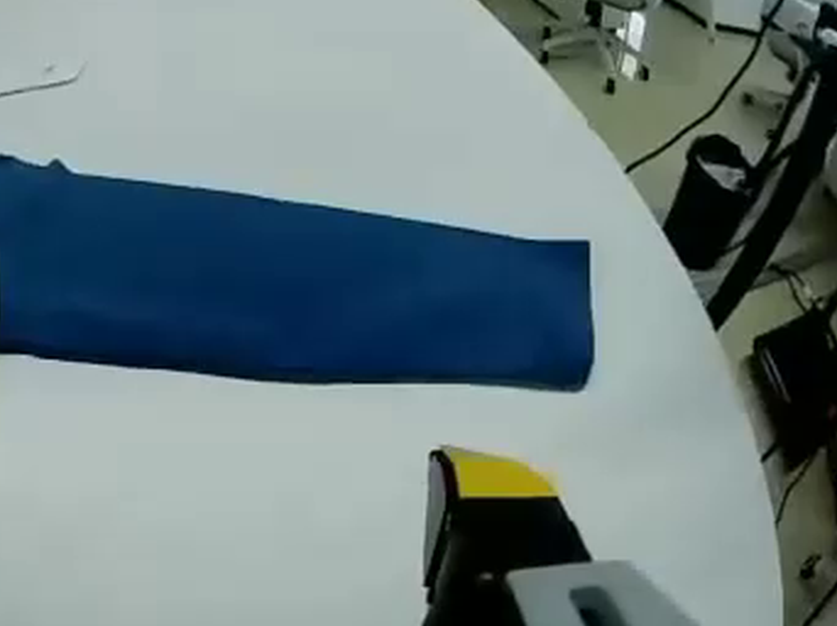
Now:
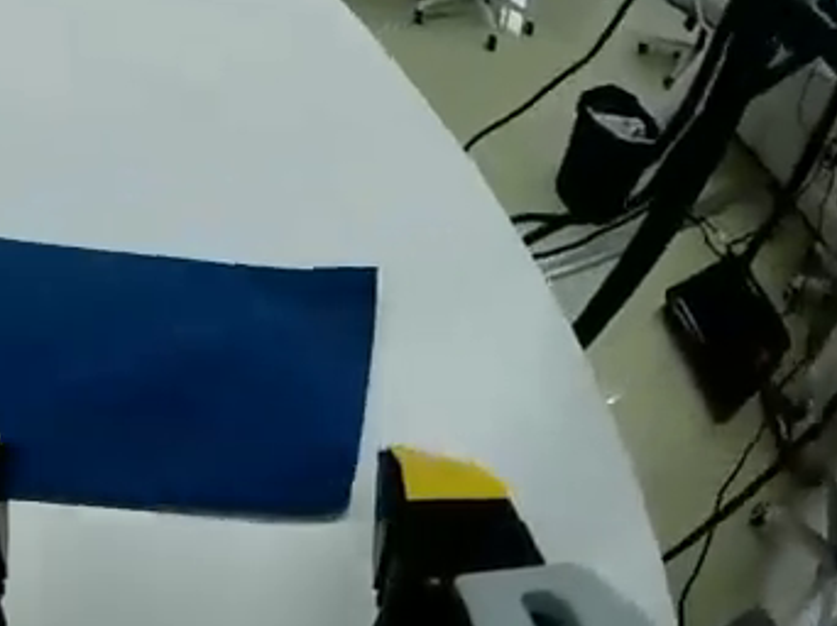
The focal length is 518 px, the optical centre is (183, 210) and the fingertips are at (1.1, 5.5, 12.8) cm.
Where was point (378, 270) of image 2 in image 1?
[590, 243]
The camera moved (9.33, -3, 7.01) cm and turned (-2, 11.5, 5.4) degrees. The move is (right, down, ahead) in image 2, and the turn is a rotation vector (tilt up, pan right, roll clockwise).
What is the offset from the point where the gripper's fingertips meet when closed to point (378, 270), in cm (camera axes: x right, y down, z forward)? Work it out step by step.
Match in image 1: (590, 243)
Lens distortion: significant, but it mostly cancels in the depth
Without the rotation = (590, 243) rotated by (2, -11.5, -5.4) degrees = (443, 193)
Parallax in y = 193 − 270 = -77 px
Pixels from centre = 193 − 210 = -17 px
Depth = (focal length × move down − pixels from centre × move ahead) / parallax = (518 × (-3) − (-17) × 7.01) / (-77) = (-1554 − (-119.17)) / (-77) = -1434.83 / (-77) = 18.6 cm
Right of the camera ≈ 7.4 cm
Down from the camera ≈ 2.3 cm
Offset = (right, down, depth) − fingertips = (7.4, 2.3, 18.6) − (1.1, 5.5, 12.8) = (6.3, -3.2, 5.8) cm
Between the fingers? no
